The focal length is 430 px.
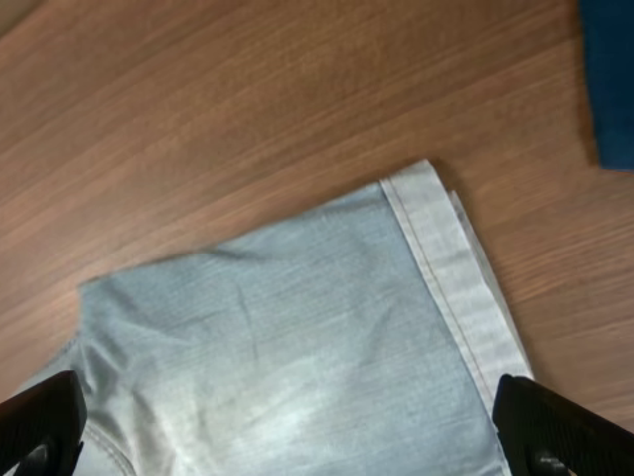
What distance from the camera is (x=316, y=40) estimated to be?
1.001 feet

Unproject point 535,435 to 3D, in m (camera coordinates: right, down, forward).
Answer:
(0.041, 0.037, 0.083)

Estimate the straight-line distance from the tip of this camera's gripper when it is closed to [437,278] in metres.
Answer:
0.215

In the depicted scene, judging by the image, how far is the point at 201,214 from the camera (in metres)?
0.333

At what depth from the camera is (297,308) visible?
31.7 centimetres

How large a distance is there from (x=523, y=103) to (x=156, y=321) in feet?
1.026

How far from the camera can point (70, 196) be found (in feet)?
1.190

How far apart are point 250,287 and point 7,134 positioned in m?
0.273

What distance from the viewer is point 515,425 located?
0.089m

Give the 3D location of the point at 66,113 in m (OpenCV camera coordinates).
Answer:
(-0.217, -0.108, 0.360)

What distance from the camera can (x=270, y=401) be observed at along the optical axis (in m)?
0.325

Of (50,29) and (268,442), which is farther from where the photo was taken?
(50,29)

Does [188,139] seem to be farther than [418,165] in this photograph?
Yes

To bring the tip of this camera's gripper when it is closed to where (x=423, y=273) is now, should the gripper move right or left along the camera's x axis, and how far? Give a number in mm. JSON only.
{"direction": "right", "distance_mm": 76}

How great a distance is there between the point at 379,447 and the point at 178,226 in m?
0.223

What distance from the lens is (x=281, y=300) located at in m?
0.319

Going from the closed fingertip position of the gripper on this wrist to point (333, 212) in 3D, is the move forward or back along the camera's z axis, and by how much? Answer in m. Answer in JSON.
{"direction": "forward", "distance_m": 0.213}

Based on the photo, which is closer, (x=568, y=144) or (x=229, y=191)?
(x=568, y=144)

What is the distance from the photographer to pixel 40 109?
366mm

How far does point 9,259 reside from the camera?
383 millimetres

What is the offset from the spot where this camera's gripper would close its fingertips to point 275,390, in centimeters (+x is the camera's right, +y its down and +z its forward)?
(-2.7, 8.1, 22.9)

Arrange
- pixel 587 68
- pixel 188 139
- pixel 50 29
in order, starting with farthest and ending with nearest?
pixel 50 29 → pixel 188 139 → pixel 587 68

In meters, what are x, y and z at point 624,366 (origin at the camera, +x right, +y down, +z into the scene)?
(0.187, 0.078, 0.267)

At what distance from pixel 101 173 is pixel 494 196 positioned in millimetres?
308

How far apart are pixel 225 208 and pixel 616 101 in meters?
0.262

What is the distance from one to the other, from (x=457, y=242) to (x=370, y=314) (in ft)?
0.252

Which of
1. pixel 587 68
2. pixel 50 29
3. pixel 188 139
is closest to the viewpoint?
pixel 587 68
